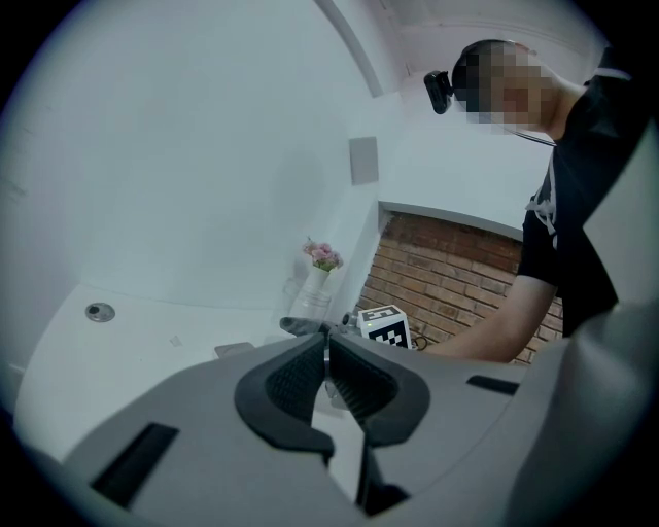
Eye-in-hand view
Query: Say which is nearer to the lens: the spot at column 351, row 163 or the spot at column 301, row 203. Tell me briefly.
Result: Going with the spot at column 301, row 203.
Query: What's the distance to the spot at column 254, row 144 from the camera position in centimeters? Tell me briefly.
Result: Around 36 centimetres.
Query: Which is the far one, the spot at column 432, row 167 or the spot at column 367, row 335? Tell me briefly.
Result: Farther: the spot at column 432, row 167
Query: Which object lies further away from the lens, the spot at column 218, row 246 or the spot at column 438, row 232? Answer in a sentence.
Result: The spot at column 438, row 232 is further.
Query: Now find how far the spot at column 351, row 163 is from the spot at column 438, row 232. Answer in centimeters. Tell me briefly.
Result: Roughly 54 centimetres.
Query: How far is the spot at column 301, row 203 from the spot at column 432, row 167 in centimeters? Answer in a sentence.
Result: It comes to 64 centimetres.
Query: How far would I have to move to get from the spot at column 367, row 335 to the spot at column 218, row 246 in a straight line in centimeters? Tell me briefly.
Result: Best guess: 44 centimetres.
